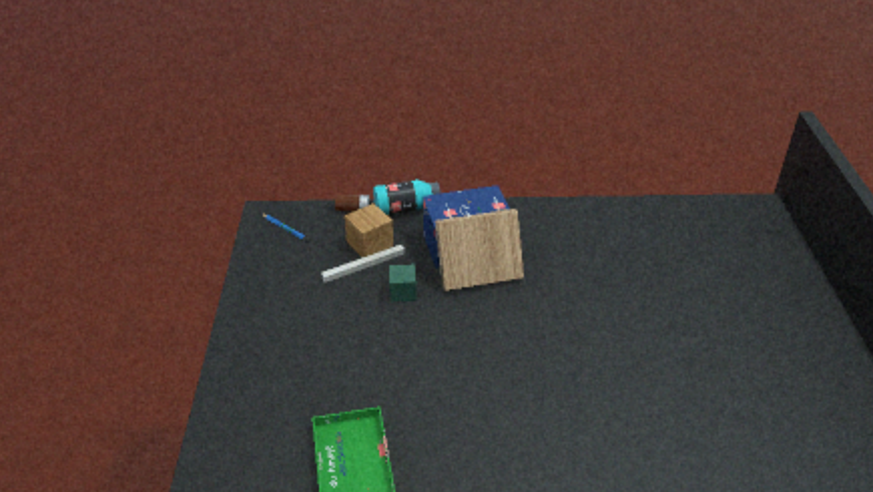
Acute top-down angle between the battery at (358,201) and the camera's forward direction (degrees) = 86 deg
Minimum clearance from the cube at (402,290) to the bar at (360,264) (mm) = 47mm
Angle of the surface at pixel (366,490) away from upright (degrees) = 90 deg
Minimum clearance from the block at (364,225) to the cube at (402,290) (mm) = 64mm
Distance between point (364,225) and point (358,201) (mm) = 98mm
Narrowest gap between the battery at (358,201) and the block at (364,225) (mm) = 36mm
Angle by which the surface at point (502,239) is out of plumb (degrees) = 29 deg
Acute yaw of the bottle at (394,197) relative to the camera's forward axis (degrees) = 75 deg
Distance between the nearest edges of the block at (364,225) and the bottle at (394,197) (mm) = 19mm
